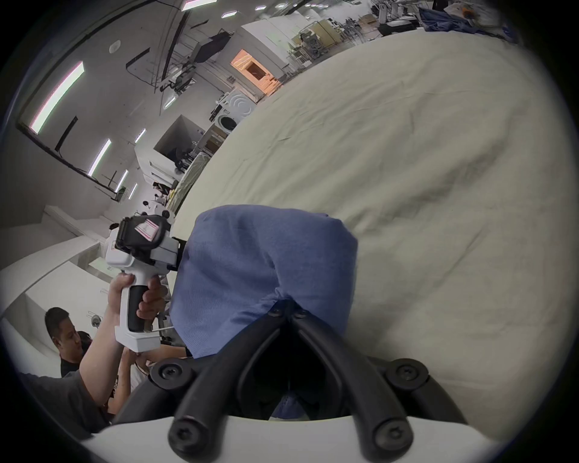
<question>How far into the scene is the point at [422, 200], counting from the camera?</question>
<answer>It's about 87 mm away.</answer>
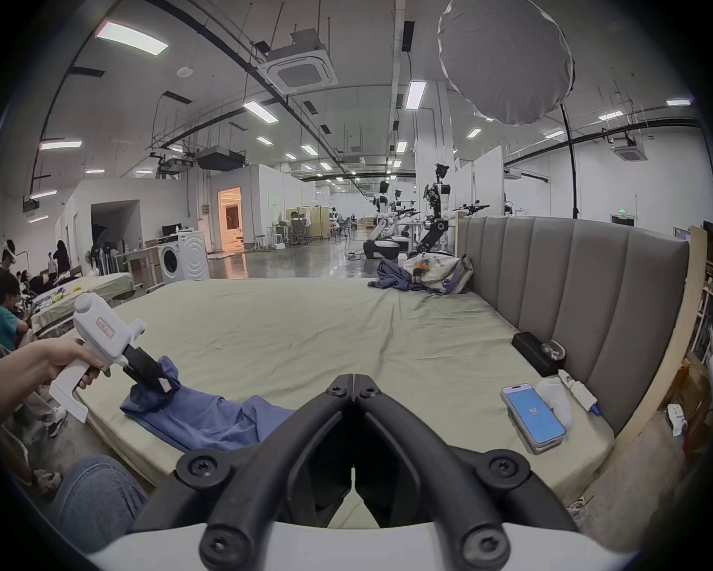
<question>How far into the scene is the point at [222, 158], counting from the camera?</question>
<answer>It's about 5441 mm away.</answer>
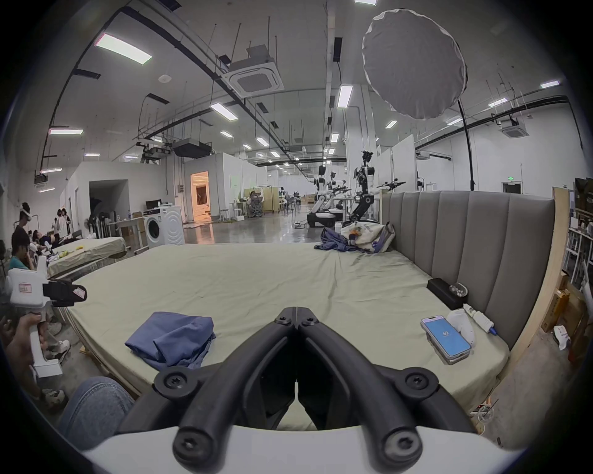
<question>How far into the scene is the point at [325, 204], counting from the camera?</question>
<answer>It's about 4618 mm away.</answer>
